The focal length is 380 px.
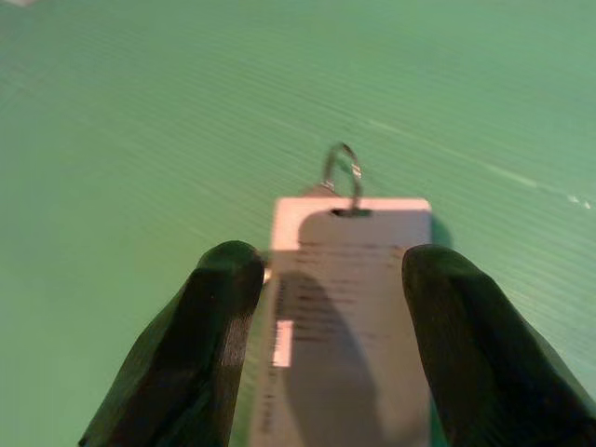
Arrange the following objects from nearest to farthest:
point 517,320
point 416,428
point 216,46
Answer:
point 517,320 < point 416,428 < point 216,46

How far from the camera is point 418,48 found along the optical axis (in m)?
0.142

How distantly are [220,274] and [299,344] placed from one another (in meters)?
0.039

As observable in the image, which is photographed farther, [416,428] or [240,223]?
[240,223]

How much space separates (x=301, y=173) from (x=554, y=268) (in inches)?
3.33

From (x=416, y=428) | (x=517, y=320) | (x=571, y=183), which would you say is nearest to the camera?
(x=517, y=320)

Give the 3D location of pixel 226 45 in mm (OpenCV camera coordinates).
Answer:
(-33, -78, 166)

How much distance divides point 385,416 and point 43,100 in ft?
0.645

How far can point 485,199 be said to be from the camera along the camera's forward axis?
0.396 feet

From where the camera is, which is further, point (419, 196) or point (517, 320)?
point (419, 196)

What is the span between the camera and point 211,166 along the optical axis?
14.6 cm

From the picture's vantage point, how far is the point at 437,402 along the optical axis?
0.081 metres

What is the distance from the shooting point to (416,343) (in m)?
0.101

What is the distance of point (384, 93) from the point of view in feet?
0.460

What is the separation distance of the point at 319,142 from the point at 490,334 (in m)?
0.092

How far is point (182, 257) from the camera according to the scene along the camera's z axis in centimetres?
13.5

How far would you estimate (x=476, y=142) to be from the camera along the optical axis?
127 mm

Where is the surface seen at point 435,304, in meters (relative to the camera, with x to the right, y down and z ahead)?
(0.029, 0.017, 0.081)

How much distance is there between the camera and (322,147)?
0.454 feet

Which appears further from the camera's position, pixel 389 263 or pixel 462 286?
pixel 389 263

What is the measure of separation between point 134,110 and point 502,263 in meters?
0.155

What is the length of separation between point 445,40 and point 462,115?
3.3 centimetres

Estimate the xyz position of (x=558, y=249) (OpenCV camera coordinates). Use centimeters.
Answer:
(7.7, 0.8, 11.3)
